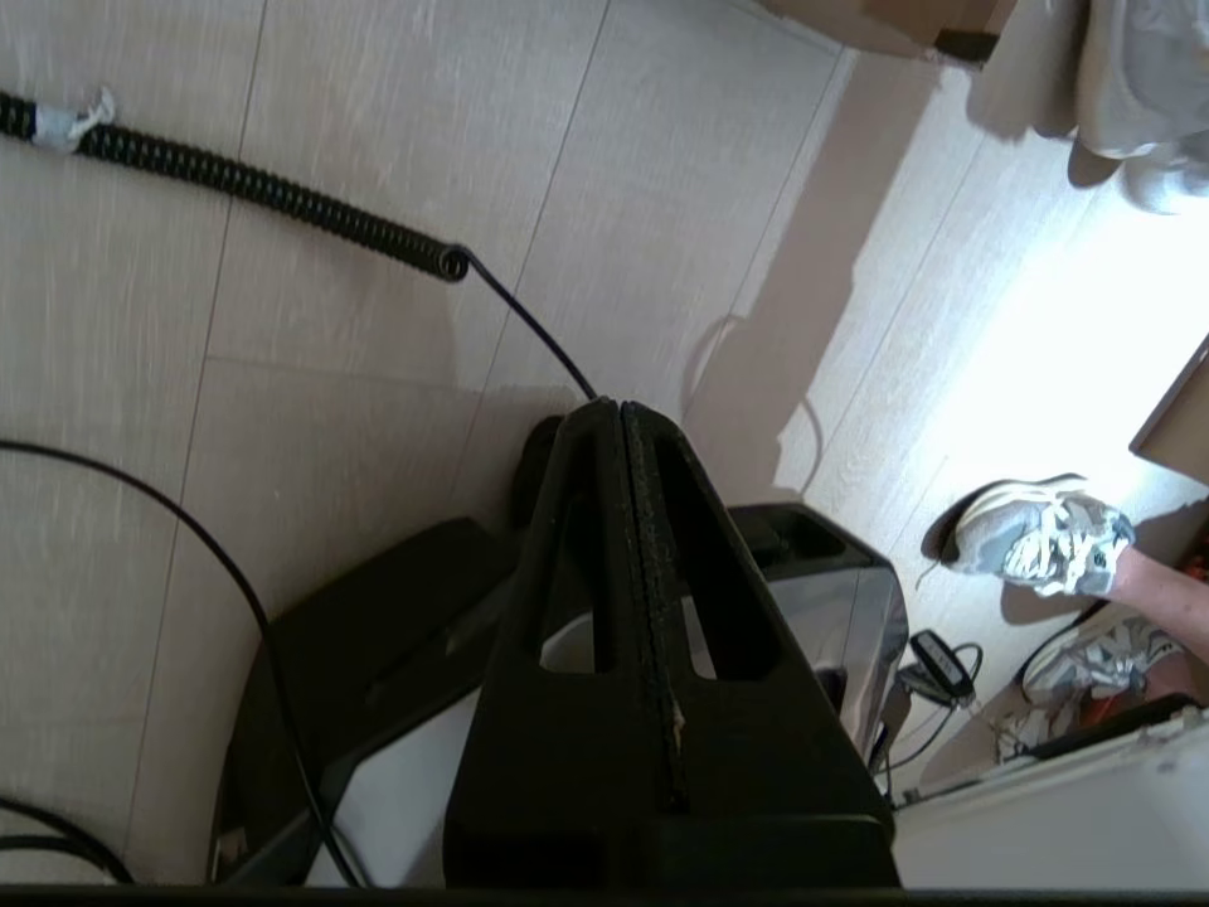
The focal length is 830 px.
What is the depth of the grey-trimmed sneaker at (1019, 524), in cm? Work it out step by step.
Real size ≈ 19.4 cm
Edge pixels: (966, 509), (1120, 553)
Size in pixels = √((1120 − 966)² + (553 − 509)²) = 160 px
Depth = focal length × real size ÷ size in pixels = 830 × 19.4 ÷ 160 = 100.6 cm
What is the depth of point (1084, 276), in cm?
88.0
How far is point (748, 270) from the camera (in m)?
0.688
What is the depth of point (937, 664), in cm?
61.9
